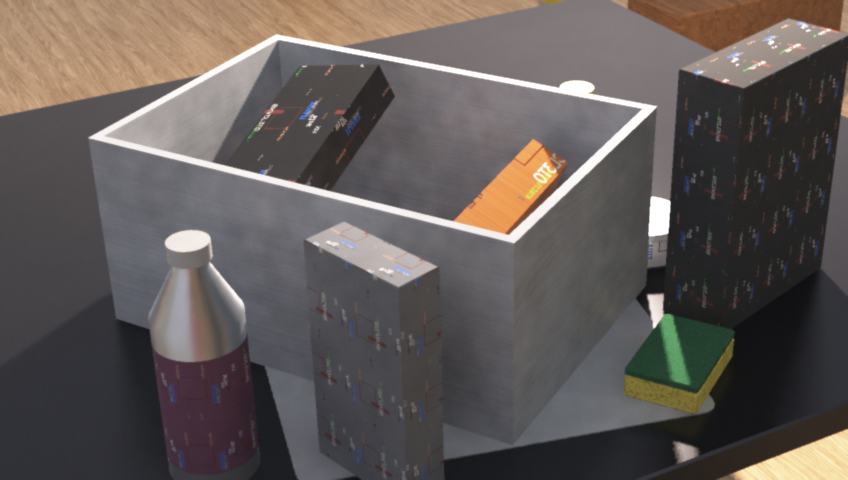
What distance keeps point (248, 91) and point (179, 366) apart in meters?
0.404

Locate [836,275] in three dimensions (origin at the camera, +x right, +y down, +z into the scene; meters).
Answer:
(0.365, 0.031, 1.227)

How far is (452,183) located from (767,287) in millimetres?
295

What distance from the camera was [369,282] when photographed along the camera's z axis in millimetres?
896

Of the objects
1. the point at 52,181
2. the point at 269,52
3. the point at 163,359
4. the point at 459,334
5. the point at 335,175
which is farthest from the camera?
the point at 52,181

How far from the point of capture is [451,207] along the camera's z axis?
1279 millimetres

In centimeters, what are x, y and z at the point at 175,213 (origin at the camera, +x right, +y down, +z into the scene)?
(-19.6, -2.1, 109.7)

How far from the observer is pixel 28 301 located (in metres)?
1.223

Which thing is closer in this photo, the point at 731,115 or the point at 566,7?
the point at 731,115

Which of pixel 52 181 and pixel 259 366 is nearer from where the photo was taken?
pixel 259 366

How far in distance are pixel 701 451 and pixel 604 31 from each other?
876 millimetres

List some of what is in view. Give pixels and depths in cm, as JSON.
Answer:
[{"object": "box", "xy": [752, 171], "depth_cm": 109.1}]

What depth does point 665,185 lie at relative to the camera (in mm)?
1391

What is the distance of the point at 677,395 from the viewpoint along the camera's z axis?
1.047 m

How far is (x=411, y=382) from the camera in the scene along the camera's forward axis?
91.7 cm

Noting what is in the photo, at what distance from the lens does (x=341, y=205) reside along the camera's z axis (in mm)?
1005

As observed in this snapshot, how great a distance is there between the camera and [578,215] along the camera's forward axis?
1035 millimetres

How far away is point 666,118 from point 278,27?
245.9 centimetres
